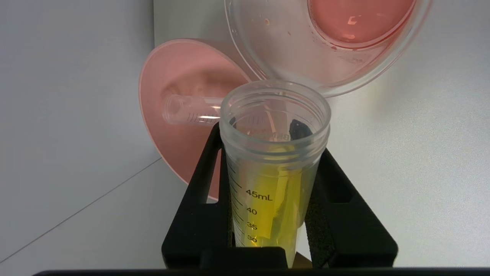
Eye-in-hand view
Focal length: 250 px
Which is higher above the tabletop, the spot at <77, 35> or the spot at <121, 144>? The spot at <77, 35>
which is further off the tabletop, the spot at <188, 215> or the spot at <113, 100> The spot at <188, 215>
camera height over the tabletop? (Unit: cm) 21.3 centimetres
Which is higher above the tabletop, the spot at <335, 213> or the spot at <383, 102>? The spot at <335, 213>
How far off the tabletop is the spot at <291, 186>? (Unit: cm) 15.0 centimetres
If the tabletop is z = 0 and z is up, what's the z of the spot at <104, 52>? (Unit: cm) 6.6 centimetres
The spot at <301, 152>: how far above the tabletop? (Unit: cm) 14.7 centimetres
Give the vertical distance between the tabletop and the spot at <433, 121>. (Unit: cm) 0.0 centimetres
